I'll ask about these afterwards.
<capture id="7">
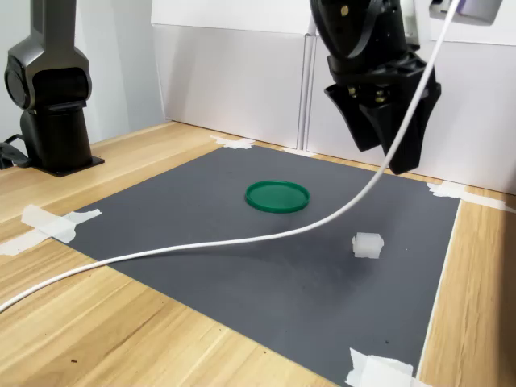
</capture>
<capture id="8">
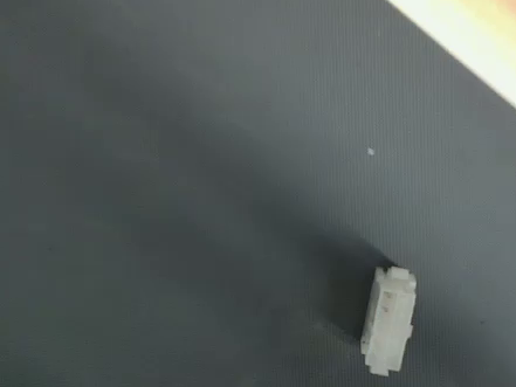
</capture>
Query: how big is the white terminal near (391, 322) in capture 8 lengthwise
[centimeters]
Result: 3.2 centimeters
